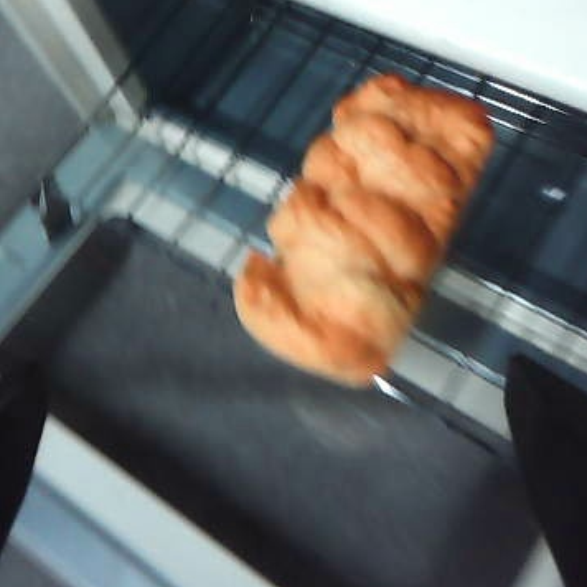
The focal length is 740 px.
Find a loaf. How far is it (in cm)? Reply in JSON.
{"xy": [365, 225], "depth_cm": 22.3}
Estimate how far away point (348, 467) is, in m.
0.308
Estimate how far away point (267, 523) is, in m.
0.303
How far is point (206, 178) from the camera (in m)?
0.351
